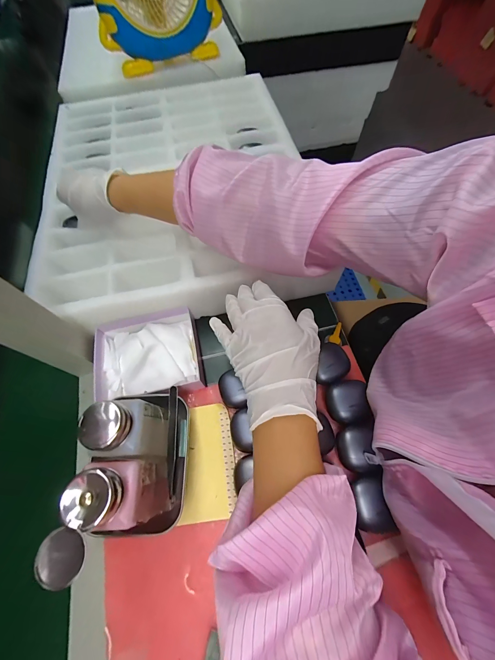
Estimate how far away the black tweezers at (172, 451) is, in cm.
30.1
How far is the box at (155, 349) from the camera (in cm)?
36.8
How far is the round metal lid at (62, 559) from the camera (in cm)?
17.7
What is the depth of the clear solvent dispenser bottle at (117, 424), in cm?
26.5
